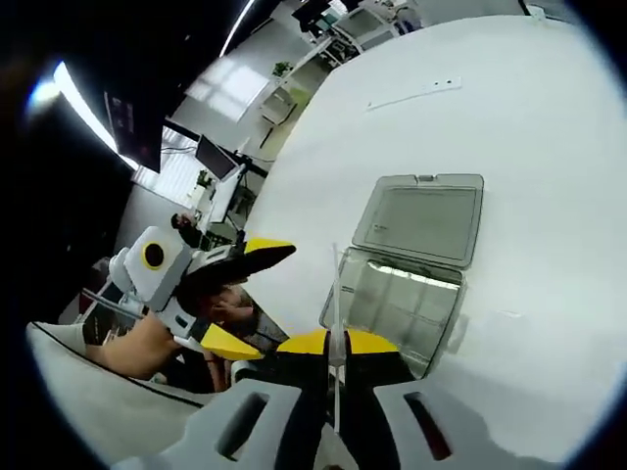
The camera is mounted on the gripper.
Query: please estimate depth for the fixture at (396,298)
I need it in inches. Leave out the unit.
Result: 9.9
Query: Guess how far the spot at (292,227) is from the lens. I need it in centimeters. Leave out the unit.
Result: 50.7
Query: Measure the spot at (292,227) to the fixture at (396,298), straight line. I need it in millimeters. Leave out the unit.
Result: 329
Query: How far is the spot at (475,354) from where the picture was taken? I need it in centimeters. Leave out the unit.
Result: 15.2
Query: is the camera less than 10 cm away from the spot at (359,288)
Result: no
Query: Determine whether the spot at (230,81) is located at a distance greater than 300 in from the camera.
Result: no
